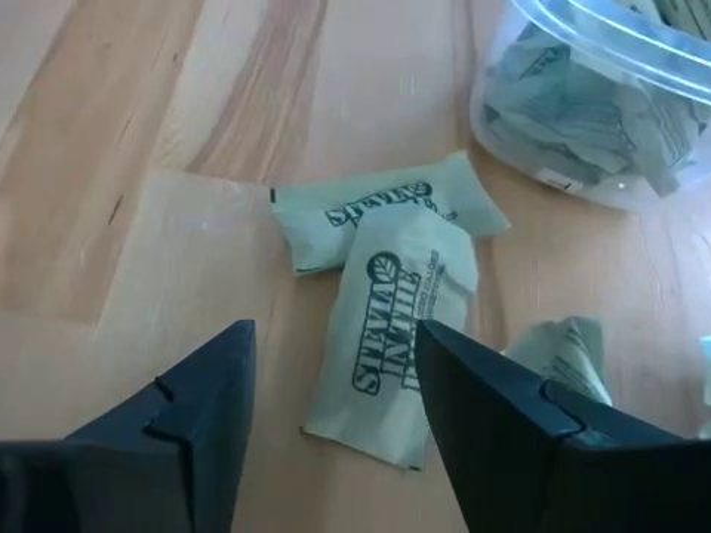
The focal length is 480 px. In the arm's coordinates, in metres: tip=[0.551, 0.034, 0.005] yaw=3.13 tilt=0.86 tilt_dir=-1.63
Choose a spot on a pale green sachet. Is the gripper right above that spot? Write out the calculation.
Pale green sachet: at (411, 273)
Going straight down, the gripper lands at: (343, 351)
Gap right in the picture ≈ 0.016 m
Gap up in the picture ≈ 0.018 m
Picture right, in the arm's axes = (cos(yaw), sin(yaw)) = (cos(3.13), sin(3.13)) = (-1.000, 0.012)
Picture up, in the arm's axes = (-sin(yaw), cos(yaw)) = (-0.012, -1.000)
Move = gap right × picture right + gap up × picture up = 0.016 × (-1.000, 0.012) + 0.018 × (-0.012, -1.000) = (-0.016, -0.018) m
Goal = tip + move = (0.551, 0.034) + (-0.016, -0.018) = (0.535, 0.016) m
Distance to move = √((-0.016)² + (-0.018)²) = 0.024 m
Lined up (within 0.02 m)? 0.024 ≥ 0.02, so no
